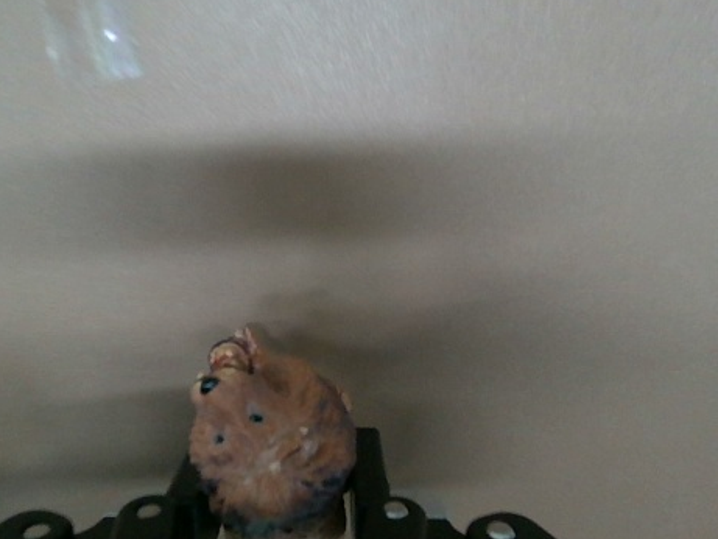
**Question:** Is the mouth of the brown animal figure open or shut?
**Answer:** Open

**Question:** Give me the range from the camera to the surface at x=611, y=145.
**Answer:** About 17.9 centimetres.

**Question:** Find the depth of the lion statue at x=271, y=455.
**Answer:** About 11.5 centimetres.

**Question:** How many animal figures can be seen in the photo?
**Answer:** One

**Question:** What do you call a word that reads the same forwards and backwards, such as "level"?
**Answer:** A palindrome

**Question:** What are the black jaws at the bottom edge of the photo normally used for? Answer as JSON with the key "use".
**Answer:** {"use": "gripping and holding objects"}

